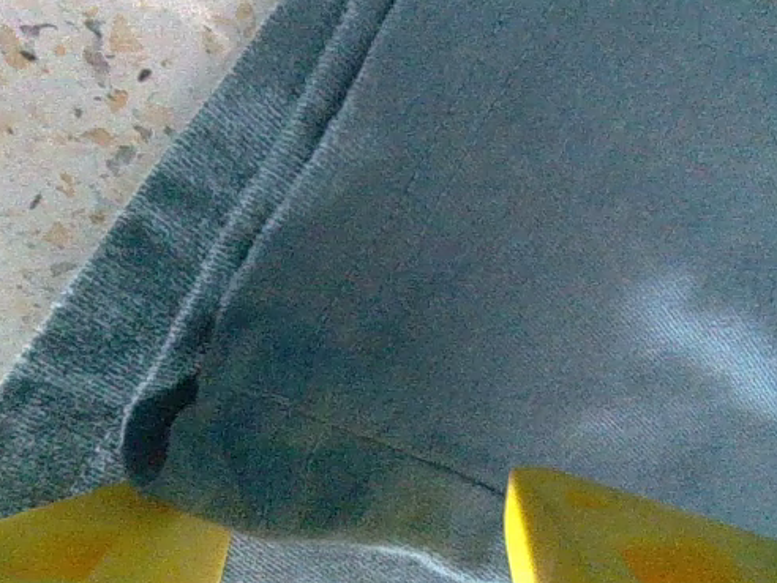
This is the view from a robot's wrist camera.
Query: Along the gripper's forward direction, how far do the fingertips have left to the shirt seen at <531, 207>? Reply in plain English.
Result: 29 mm.
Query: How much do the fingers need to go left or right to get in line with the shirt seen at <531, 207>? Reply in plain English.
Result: For the shirt seen at <531, 207>: 27 mm right.
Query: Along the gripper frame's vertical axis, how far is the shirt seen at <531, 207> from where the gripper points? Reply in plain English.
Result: A correction of 36 mm up.
